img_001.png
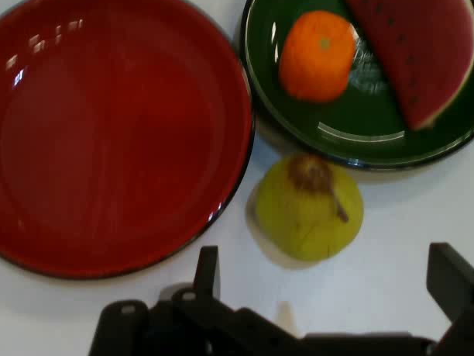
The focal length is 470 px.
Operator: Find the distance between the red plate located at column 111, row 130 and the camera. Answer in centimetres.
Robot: Depth: 39.3cm.
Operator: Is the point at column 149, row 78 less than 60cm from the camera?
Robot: yes
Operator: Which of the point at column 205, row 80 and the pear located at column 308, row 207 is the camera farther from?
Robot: That would be the point at column 205, row 80.
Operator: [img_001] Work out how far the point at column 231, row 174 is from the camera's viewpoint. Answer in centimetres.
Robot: Maybe 35.7cm.
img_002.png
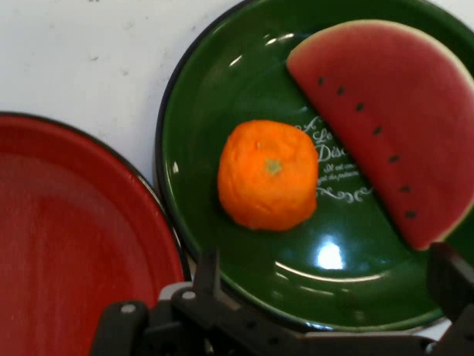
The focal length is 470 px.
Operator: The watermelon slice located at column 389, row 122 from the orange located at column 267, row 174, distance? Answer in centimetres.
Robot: About 8.7cm.
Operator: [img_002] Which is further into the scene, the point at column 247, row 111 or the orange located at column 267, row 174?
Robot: That's the point at column 247, row 111.
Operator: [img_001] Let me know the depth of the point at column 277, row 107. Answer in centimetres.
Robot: Approximately 38.8cm.
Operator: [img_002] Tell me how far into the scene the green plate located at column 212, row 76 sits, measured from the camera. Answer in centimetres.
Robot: 31.5cm.
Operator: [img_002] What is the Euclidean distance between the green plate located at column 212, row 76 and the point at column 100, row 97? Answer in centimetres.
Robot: It comes to 7.8cm.
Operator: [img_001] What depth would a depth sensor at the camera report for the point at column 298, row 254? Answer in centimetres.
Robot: I'd say 33.4cm.
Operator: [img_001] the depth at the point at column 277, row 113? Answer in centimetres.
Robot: Roughly 37.4cm from the viewpoint.
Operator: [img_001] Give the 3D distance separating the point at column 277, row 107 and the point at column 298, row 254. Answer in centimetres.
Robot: About 12.6cm, straight-line.
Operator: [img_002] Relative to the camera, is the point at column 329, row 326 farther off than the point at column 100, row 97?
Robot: no
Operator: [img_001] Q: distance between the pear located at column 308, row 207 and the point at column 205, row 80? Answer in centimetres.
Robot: ~15.6cm
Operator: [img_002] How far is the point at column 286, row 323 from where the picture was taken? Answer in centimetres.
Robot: Somewhere near 25.2cm.
